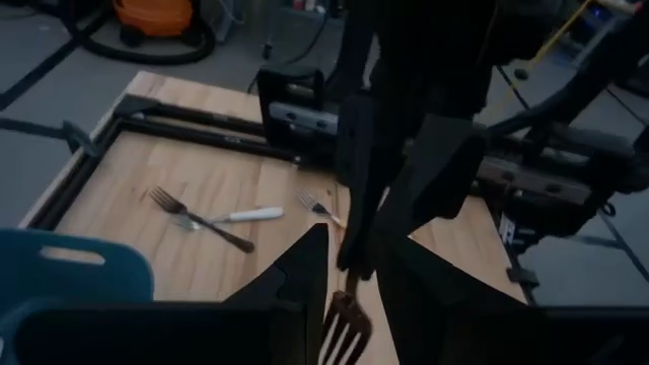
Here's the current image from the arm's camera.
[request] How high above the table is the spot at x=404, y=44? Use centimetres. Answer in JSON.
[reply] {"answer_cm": 37.3}
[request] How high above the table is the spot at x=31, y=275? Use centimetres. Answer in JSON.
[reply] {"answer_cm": 5.1}
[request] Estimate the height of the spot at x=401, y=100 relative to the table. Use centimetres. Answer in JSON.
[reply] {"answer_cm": 35.1}
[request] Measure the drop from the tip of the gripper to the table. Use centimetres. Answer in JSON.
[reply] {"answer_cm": 34.7}
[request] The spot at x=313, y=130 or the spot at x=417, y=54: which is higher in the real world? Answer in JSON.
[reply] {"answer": "spot at x=417, y=54"}
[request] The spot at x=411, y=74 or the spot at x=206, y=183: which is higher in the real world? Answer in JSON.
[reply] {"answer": "spot at x=411, y=74"}
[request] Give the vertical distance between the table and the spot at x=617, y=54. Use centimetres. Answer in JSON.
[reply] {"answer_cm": 32.9}
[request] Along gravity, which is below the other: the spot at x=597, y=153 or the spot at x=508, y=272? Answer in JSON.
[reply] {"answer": "spot at x=508, y=272"}
